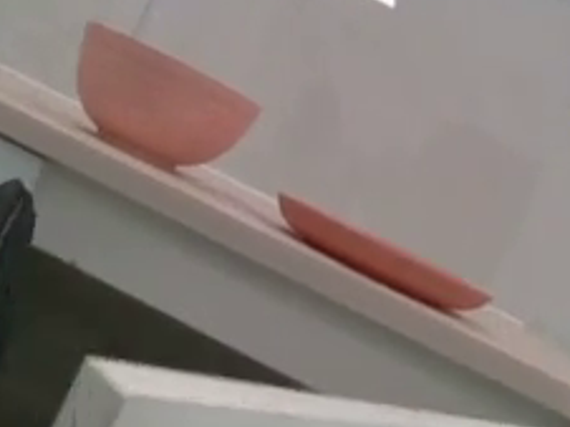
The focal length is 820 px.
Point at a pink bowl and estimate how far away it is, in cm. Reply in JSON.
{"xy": [167, 114], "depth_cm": 57.2}
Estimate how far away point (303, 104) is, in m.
1.082
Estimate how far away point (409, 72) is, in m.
1.065
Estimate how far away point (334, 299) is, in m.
0.470
